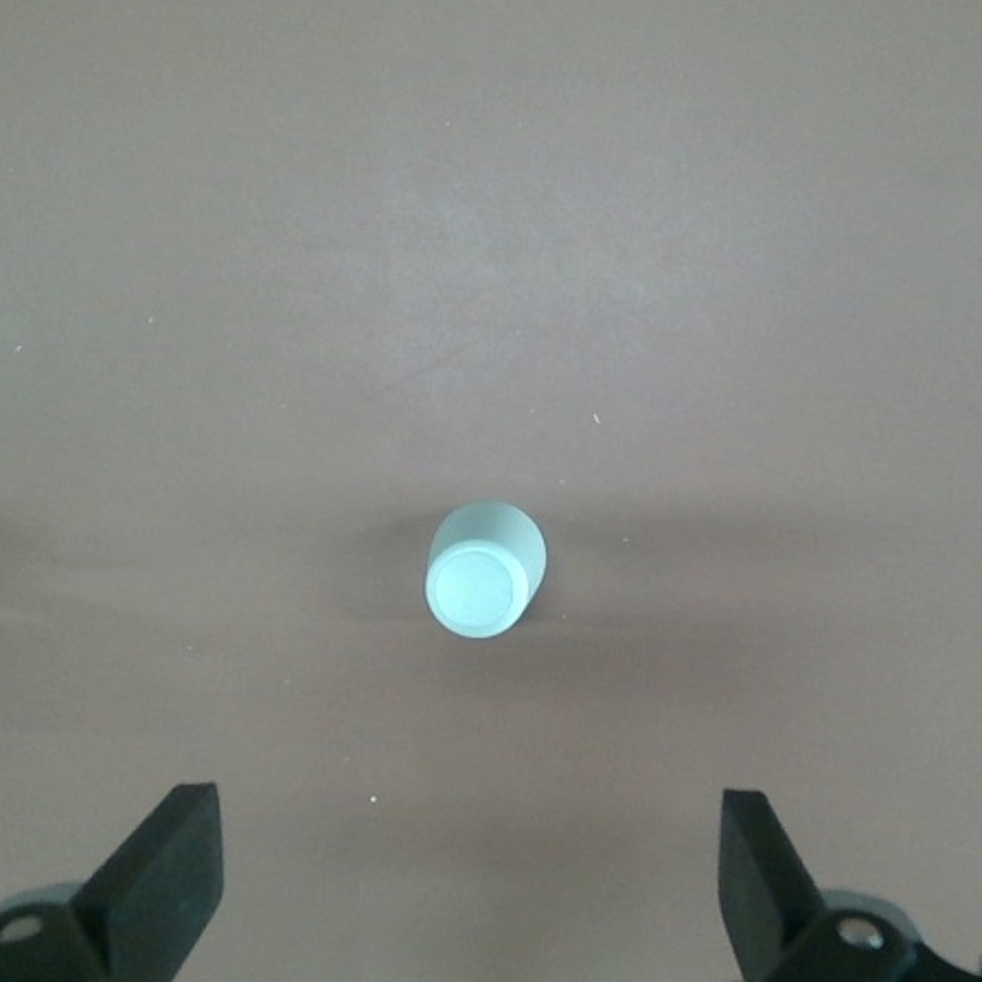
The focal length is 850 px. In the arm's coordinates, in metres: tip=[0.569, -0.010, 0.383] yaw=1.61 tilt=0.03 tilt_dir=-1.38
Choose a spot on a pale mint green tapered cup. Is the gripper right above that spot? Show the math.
Pale mint green tapered cup: at (483, 571)
Where the gripper would land: (531, 523)
Gap right in the picture: about -0.025 m
Gap up in the picture: about -0.014 m
Picture right, in the arm's axes = (cos(yaw), sin(yaw)) = (cos(1.61), sin(1.61)) = (-0.039, 0.999)
Picture up, in the arm's axes = (-sin(yaw), cos(yaw)) = (-0.999, -0.039)
Move = gap right * picture right + gap up * picture up = -0.025 * (-0.039, 0.999) + (-0.014) * (-0.999, -0.039) = (0.015, -0.024) m
Target = tip + move = (0.569, -0.010) + (0.015, -0.024) = (0.584, -0.034) m
Distance to move = sqrt(0.015^2 + (-0.024)^2) = 0.028 m
Lined up (within 0.02 m)? 0.028 >= 0.02, so no
